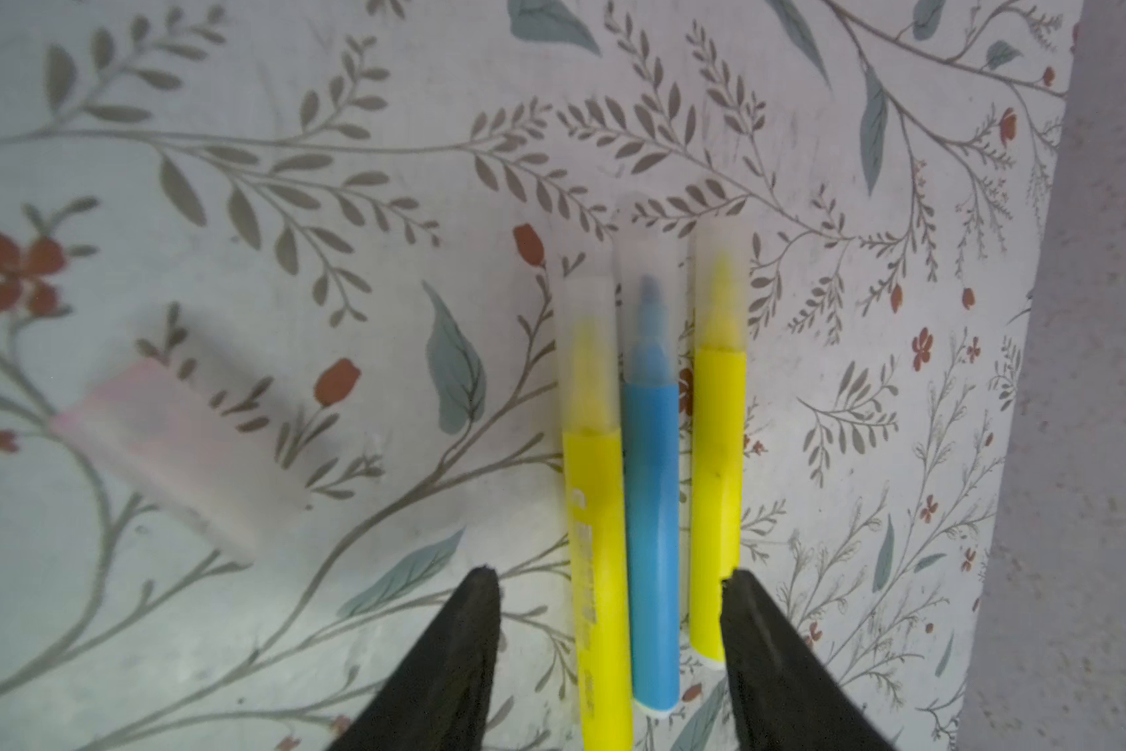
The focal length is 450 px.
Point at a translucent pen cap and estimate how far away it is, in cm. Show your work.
Location: (586, 292)
Opposite edges: (585, 274), (589, 432)
Apparent size = √((589 − 585)² + (432 − 274)²) = 158 px
Physical size ≈ 3.8 cm
Distance from the camera = focal length × physical size / apparent size = 450 × 3.8 / 158 = 10.8 cm
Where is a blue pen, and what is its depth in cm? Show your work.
Location: (648, 256)
Opposite edges: (649, 234), (663, 715)
Apparent size = √((663 − 649)² + (715 − 234)²) = 481 px
Physical size ≈ 13.1 cm
Distance from the camera = focal length × physical size / apparent size = 450 × 13.1 / 481 = 12.3 cm
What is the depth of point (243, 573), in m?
0.091
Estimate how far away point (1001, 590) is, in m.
0.303
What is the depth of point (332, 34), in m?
0.085
